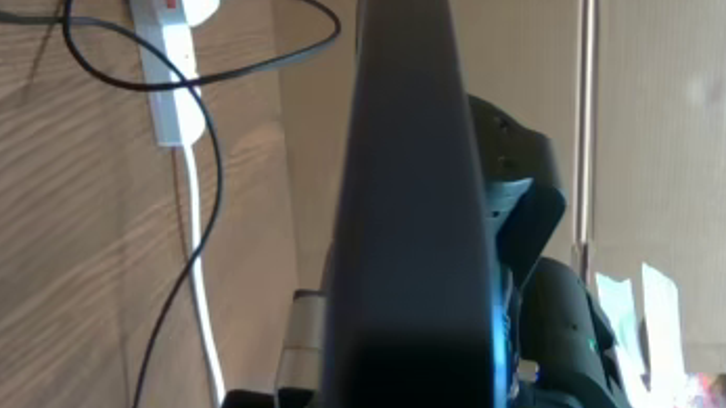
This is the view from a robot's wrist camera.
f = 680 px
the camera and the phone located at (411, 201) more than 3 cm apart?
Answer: yes
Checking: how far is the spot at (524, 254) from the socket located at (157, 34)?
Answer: approx. 38.0 cm
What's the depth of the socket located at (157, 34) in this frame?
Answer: approx. 53.1 cm
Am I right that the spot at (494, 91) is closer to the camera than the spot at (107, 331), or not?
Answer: no
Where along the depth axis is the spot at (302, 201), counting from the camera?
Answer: approx. 106.4 cm
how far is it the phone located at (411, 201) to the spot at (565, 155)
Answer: approx. 98.8 cm
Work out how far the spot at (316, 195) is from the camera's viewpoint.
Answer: approx. 106.0 cm
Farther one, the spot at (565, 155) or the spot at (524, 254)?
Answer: the spot at (565, 155)
